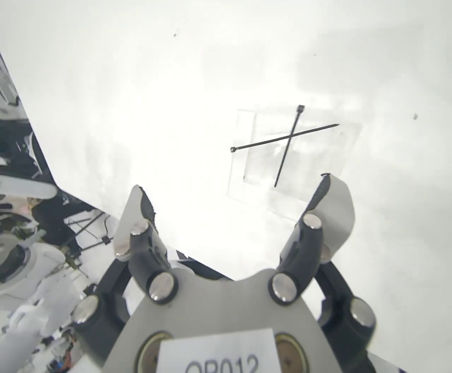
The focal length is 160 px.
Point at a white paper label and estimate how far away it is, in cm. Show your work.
Location: (250, 351)
Edge pixels: (159, 350), (276, 350)
Size in the image = 276 − 159 = 117 px
Actual size ≈ 3.2 cm
Depth = focal length × actual size ÷ size in the image = 160 × 3.2 ÷ 117 = 4.4 cm
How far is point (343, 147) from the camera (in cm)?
15.1
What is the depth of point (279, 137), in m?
0.172
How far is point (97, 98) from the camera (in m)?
0.284
